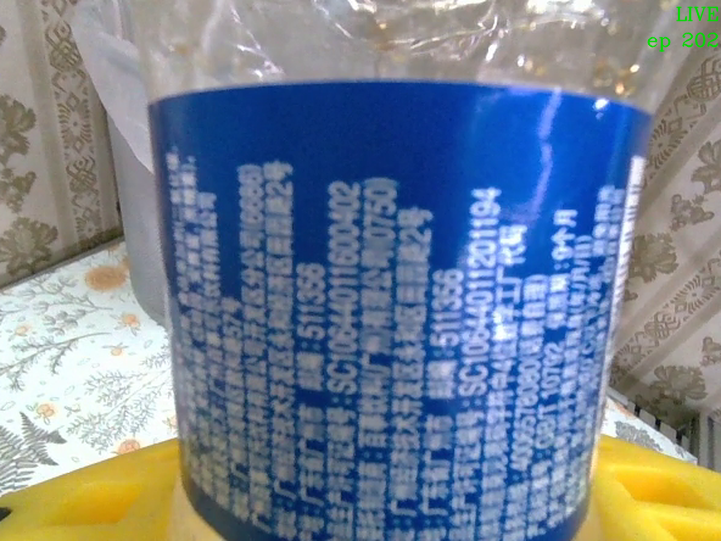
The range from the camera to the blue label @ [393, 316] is 4.8 centimeters.
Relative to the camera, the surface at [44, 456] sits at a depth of 38.1 centimeters.
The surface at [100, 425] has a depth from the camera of 41.1 centimeters.
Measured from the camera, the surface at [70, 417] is 40.9 centimeters away.
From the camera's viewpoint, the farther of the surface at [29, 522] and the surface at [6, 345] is the surface at [6, 345].
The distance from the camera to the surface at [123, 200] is 42.4 centimeters.
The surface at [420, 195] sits 4.6 centimeters from the camera.
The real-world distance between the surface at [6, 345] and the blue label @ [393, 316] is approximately 51.9 centimeters.
